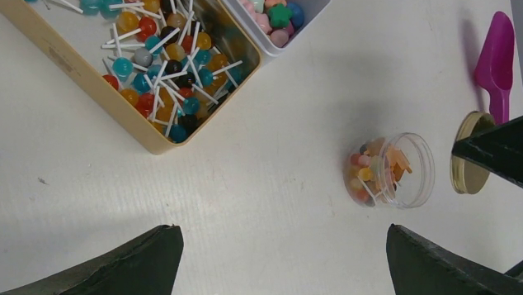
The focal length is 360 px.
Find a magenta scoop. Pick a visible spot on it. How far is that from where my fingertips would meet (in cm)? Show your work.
Where the fingertips would meet: pixel (282, 233), depth ≈ 14.9 cm
Magenta scoop: pixel (495, 64), depth ≈ 56.1 cm
Ahead = object depth − fingertip depth = 56.1 − 14.9 = 41.2 cm
Right of the fingertips ≈ 33.3 cm
Down from the fingertips ≈ -21.6 cm
Distance = √(ahead² + right² + down²) = √(41.2² + 33.3² + (-21.6)²) = 57.2 cm
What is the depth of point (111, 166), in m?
0.27
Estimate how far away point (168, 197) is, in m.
0.30
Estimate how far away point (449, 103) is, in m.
0.54
